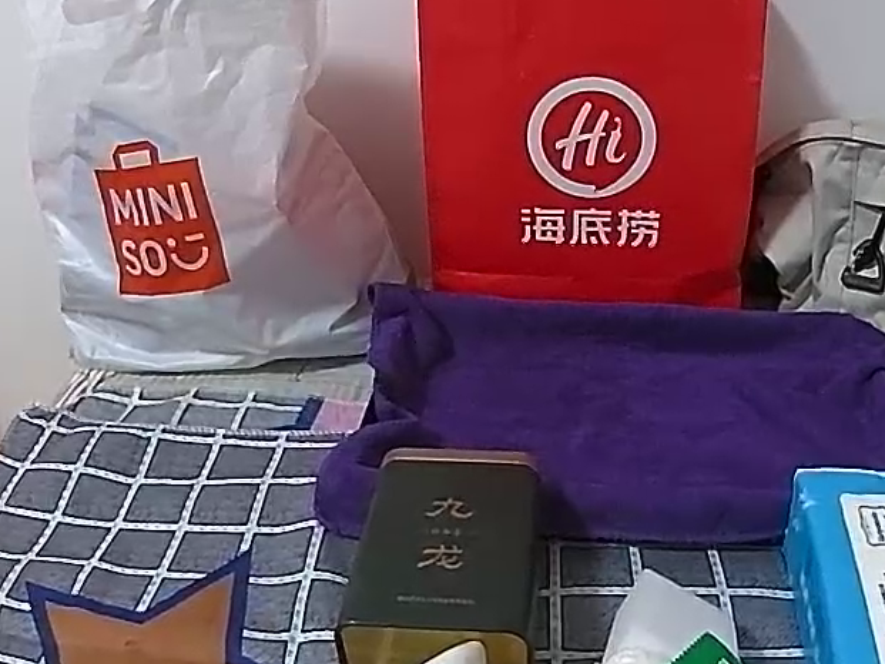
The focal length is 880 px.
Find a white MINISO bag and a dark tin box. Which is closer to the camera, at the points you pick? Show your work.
White MINISO bag: at (185, 161), depth ~ 47.3 cm
Dark tin box: at (442, 560), depth ~ 36.8 cm
Compare the depths: 36.8 < 47.3
Closer: dark tin box
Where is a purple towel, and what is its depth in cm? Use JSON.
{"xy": [642, 418], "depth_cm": 56.1}
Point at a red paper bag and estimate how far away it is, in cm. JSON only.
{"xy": [592, 118], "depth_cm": 55.2}
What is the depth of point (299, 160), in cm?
50.7
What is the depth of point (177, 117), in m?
0.461
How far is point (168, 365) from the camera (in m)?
0.582
